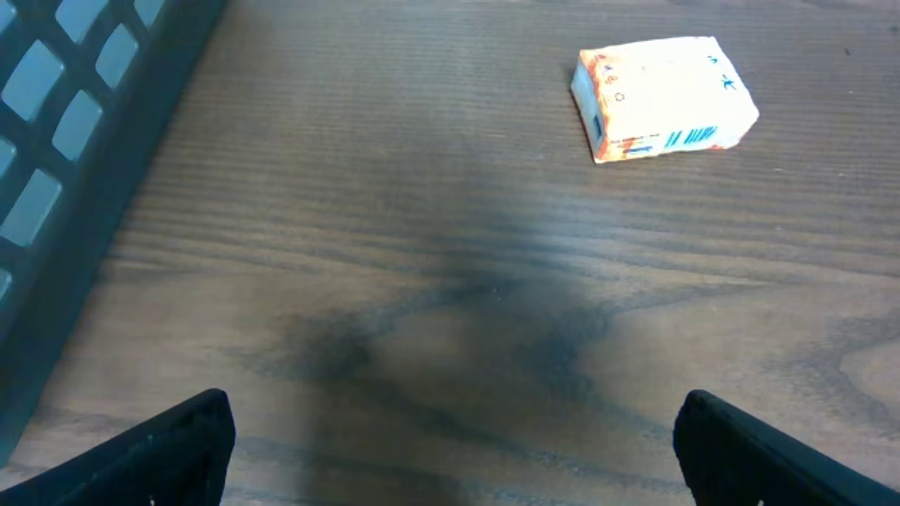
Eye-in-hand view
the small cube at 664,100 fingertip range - 18.2 centimeters
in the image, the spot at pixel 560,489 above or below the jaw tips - below
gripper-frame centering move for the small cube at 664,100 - right: 9.7 centimeters and up: 4.4 centimeters
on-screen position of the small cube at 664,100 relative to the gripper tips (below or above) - above
